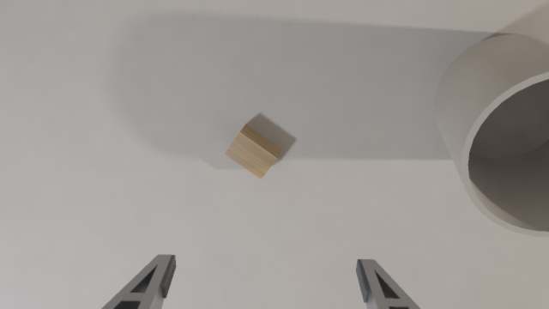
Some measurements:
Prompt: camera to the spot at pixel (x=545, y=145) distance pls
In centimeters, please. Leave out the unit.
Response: 26.0

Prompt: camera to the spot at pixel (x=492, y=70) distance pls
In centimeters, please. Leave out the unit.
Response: 20.2

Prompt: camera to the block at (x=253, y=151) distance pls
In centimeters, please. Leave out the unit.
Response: 28.9

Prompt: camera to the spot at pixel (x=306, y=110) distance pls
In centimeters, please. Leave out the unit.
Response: 28.7

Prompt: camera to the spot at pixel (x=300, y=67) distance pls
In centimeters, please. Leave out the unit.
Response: 27.7

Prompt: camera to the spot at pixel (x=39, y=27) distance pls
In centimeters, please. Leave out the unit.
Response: 30.1

